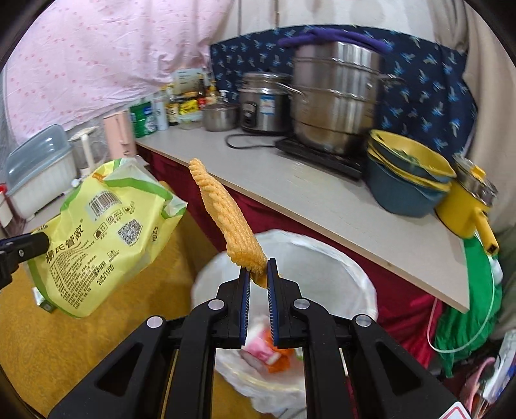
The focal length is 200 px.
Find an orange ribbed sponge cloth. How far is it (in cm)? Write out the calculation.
Location: (225, 212)
Endpoints: (219, 229), (243, 215)
Span in pixels = sqrt((243 - 219)^2 + (229 - 215)^2) = 28 px
Physical span: about 1.7 cm
Distance from the camera = focal length * physical span / span in pixels = 200 * 1.7 / 28 = 12.1 cm
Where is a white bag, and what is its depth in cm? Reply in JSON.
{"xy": [323, 258], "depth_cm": 32.5}
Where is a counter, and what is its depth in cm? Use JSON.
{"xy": [323, 192], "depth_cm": 43.3}
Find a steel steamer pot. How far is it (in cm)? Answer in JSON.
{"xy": [335, 100], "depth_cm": 39.8}
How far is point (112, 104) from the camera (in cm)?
70.1
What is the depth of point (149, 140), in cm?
79.2
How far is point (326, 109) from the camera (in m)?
0.425
